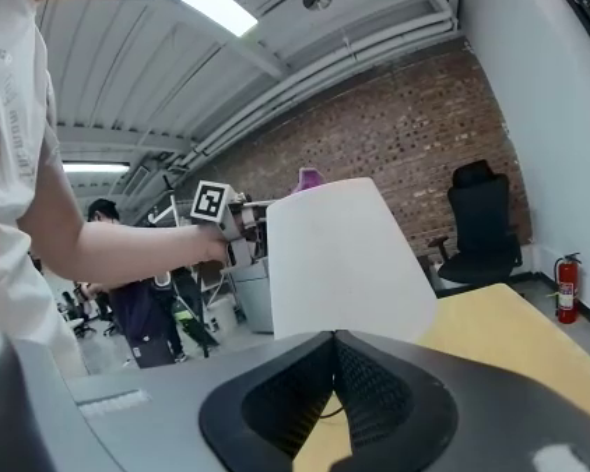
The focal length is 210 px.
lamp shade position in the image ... (340, 256)
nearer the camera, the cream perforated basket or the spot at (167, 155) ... no cream perforated basket in this image
